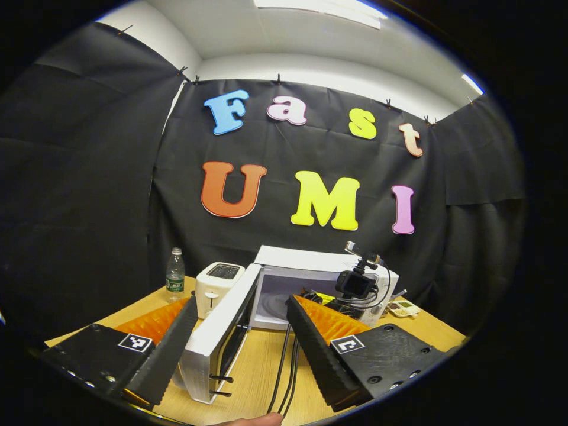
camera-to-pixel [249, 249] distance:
82.6 centimeters
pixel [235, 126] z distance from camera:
88.2 centimeters
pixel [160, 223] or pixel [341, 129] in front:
Pixel [160, 223]
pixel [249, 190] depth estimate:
85.2 centimeters
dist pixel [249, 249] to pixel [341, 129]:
86.9 centimeters
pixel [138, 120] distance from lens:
58.8 centimeters
